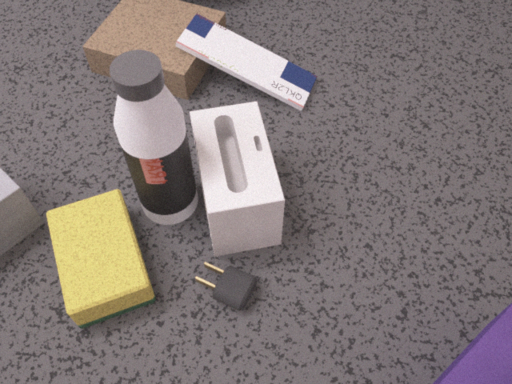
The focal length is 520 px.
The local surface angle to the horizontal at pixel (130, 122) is 71°.
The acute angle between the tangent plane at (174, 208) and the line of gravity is 0°.
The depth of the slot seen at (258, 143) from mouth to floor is 8 millimetres.
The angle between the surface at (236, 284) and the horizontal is 0°.
